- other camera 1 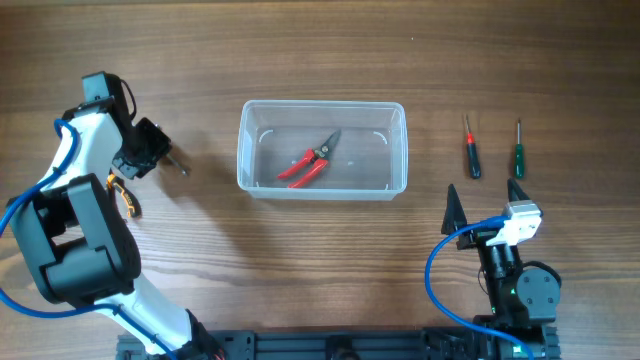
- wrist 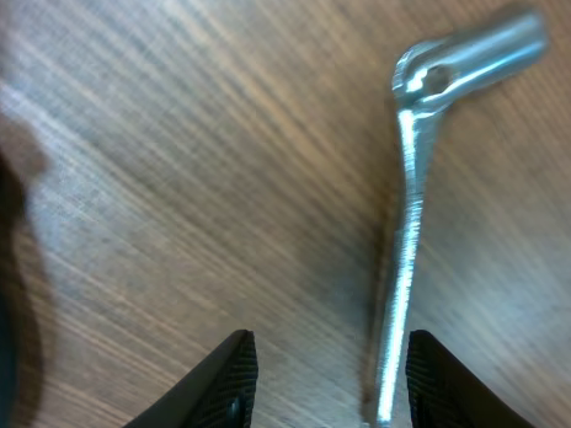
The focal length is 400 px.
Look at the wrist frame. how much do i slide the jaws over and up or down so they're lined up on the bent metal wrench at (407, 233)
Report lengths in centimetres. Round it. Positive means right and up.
(2, 1)
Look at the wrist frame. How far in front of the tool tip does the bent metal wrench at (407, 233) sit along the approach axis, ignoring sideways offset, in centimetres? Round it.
3
